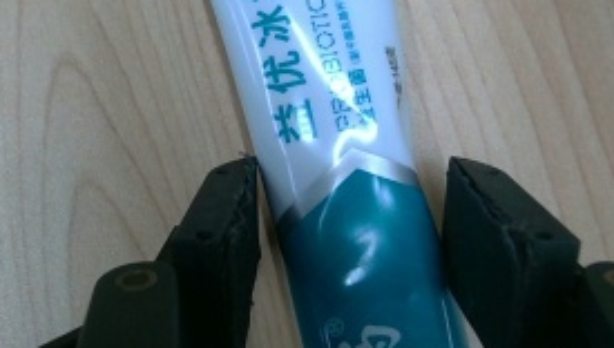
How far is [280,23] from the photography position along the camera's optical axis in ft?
0.328

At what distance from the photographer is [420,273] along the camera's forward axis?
0.316 feet

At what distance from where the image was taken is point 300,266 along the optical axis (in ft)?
0.320

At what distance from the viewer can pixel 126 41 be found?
114 mm

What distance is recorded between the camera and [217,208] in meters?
0.077

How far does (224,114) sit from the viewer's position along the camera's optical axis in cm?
11.4

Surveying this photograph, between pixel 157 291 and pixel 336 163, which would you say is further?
pixel 336 163

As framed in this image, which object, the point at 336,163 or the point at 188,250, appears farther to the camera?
the point at 336,163

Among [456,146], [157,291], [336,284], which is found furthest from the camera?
[456,146]

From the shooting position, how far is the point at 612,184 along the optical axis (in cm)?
11.7

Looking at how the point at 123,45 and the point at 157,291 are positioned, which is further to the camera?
the point at 123,45

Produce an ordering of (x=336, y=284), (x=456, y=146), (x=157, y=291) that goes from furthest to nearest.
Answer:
(x=456, y=146)
(x=336, y=284)
(x=157, y=291)

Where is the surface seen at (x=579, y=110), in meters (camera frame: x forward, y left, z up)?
(0.117, -0.066, 0.016)

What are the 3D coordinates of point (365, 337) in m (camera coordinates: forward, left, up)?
(0.094, -0.011, -0.032)

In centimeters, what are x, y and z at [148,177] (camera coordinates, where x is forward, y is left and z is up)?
(11.3, 3.7, -0.1)

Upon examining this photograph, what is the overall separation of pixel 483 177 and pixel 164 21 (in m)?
0.080

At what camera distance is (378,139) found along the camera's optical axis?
97 millimetres

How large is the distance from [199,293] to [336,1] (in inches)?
2.58

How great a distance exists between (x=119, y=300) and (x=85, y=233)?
5.7cm

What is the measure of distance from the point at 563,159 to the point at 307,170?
0.065m

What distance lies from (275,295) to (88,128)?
59mm

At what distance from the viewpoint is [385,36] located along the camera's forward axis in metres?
0.101

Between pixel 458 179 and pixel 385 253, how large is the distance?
2.1cm
